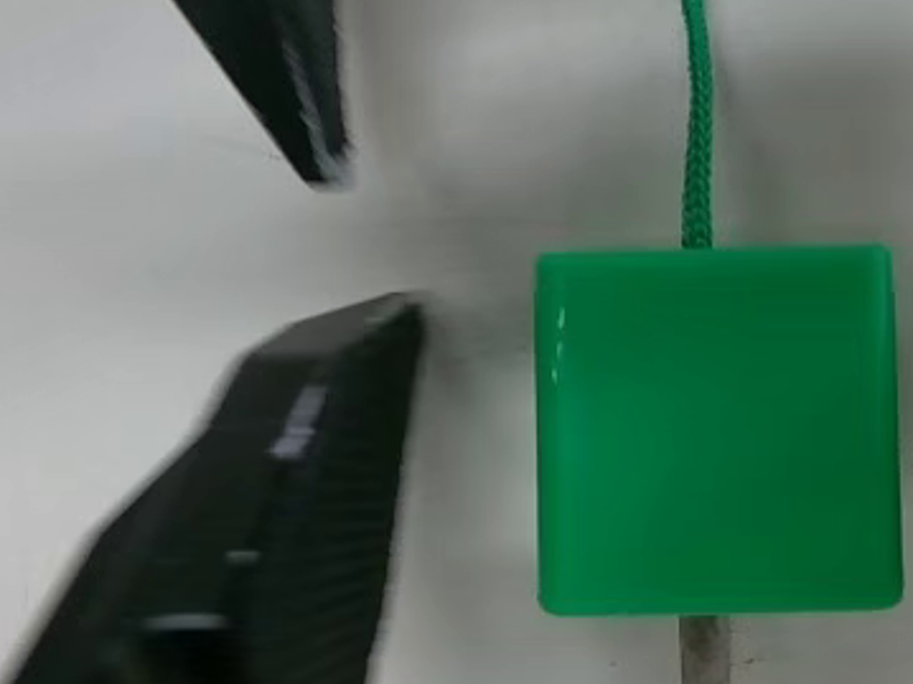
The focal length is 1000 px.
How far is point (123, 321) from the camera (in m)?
0.102
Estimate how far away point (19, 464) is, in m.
0.103
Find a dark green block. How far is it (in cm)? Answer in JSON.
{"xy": [718, 385], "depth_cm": 8.6}
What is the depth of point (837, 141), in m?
0.100
